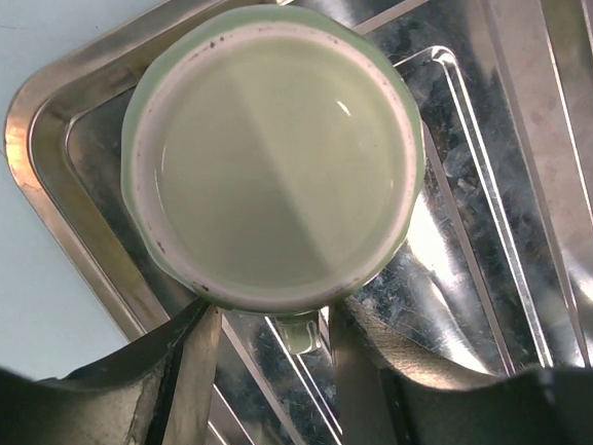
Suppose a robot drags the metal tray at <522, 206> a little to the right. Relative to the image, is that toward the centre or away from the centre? away from the centre
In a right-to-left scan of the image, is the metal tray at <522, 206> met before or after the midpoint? before
